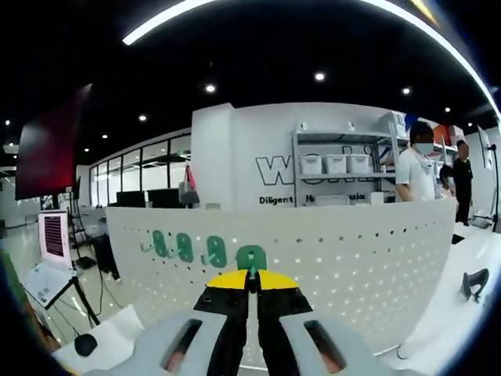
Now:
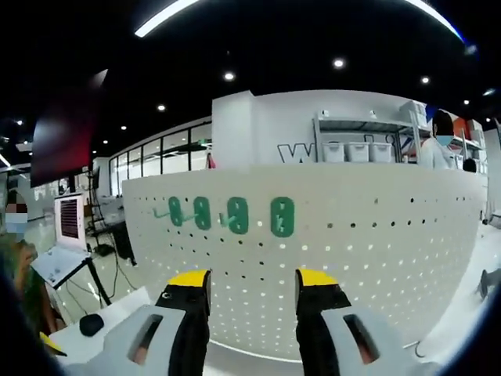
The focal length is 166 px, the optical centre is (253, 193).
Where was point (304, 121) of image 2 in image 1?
[282, 133]
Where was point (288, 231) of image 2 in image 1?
[262, 266]
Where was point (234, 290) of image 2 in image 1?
hidden
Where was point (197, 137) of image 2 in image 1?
[176, 148]
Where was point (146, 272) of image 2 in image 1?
[134, 294]
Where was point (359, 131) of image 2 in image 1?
[338, 142]
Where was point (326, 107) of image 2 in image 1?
[305, 120]
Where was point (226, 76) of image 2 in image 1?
[207, 88]
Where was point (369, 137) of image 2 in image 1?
[348, 149]
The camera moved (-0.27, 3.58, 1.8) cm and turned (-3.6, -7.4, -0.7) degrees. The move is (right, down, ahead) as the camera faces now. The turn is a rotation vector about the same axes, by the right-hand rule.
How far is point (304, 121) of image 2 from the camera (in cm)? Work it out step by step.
In image 1: (282, 133)
Lens distortion: too large to triangulate
Estimated depth: about 234.4 cm
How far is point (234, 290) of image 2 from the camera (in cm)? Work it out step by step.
In image 1: hidden, so can't triangulate
Estimated depth: about 20.8 cm
